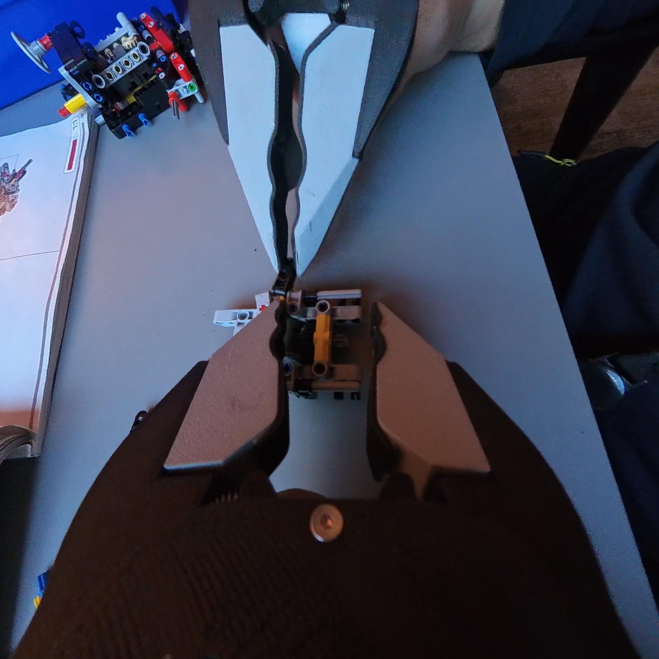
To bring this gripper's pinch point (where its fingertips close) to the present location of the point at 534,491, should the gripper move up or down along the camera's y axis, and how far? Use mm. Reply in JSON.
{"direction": "down", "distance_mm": 49}

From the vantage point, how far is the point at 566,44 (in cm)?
21.0

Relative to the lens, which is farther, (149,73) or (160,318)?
(149,73)

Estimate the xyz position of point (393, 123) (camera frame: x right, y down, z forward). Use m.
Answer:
(0.046, -0.146, 0.197)

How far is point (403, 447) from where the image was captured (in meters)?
0.07

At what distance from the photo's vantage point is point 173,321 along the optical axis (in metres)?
0.18

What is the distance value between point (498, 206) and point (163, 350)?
0.746 ft

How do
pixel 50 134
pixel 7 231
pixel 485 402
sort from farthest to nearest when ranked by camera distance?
pixel 50 134, pixel 7 231, pixel 485 402

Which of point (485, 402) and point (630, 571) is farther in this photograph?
point (630, 571)

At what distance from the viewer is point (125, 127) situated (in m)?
0.23

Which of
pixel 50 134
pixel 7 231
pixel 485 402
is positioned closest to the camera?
pixel 485 402

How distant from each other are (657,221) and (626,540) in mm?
159

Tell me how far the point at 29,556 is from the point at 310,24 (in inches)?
11.87

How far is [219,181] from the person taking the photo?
205 millimetres

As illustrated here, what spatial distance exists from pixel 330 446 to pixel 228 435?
0.295 feet

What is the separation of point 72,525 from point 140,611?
0.03 meters

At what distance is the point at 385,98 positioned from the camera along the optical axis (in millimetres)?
108

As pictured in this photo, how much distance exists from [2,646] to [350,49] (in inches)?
12.79

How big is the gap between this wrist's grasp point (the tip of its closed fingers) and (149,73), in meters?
0.25

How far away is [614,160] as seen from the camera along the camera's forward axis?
0.24m

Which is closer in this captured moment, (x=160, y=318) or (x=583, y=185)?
(x=160, y=318)

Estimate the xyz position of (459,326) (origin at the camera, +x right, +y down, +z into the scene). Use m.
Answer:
(0.072, -0.002, 0.154)

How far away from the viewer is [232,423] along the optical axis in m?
0.07

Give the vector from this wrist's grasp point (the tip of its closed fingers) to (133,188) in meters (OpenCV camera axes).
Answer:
(-0.153, -0.095, 0.063)

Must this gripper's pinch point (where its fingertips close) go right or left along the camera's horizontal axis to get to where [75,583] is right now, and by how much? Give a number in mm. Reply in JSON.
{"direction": "left", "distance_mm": 42}

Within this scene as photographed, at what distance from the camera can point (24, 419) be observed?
0.560 ft

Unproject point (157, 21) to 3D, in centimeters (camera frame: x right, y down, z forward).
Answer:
(-13.4, -24.0, 21.5)
